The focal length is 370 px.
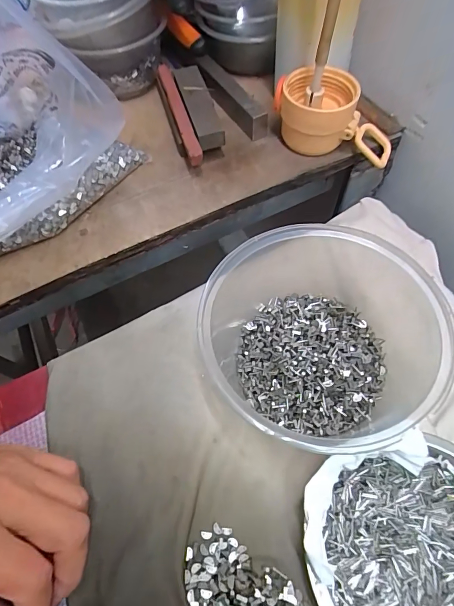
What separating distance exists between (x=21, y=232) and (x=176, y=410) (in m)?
0.190

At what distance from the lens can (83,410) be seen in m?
0.262

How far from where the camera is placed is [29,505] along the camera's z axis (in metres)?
0.188

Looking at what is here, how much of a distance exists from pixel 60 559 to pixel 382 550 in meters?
0.172

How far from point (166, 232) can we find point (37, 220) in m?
0.104

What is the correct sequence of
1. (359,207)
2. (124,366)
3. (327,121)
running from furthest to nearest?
1. (359,207)
2. (327,121)
3. (124,366)

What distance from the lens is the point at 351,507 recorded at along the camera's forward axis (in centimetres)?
21.9

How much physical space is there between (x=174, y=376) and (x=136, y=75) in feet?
1.023

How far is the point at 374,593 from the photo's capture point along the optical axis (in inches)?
7.74

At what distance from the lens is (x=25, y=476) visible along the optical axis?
0.658 feet

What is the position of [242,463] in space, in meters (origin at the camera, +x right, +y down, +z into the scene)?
(0.010, 0.103, 0.240)

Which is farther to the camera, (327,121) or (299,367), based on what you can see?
(327,121)

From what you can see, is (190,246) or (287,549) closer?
(287,549)

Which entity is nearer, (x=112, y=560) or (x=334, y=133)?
(x=112, y=560)

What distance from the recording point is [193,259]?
17.18 inches

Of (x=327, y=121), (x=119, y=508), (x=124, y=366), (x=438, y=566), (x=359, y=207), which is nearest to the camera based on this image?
(x=438, y=566)

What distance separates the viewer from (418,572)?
0.662 ft

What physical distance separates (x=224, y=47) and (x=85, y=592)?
457mm

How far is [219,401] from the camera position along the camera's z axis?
26.0cm

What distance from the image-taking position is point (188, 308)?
30.4 centimetres

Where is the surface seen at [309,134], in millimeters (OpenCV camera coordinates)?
(71, -146, 322)

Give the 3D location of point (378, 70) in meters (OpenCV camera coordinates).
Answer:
(0.152, -0.232, 0.373)

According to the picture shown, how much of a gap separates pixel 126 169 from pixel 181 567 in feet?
1.004
